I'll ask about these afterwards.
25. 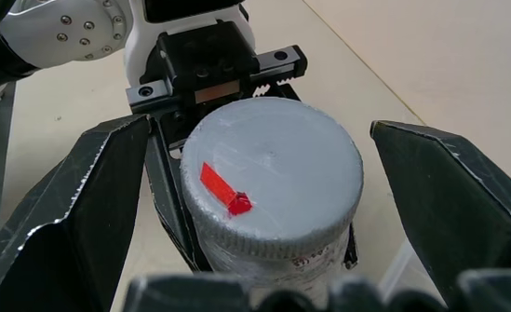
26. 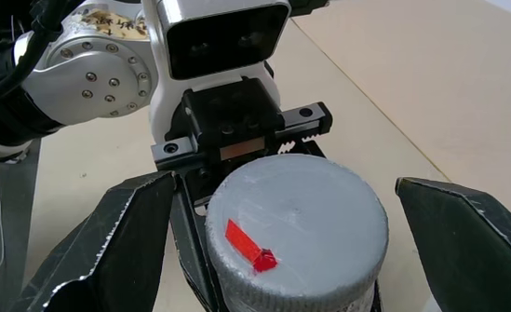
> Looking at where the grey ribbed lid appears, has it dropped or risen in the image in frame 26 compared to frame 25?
dropped
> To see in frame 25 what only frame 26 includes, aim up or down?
up
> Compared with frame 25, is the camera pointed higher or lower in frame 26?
higher
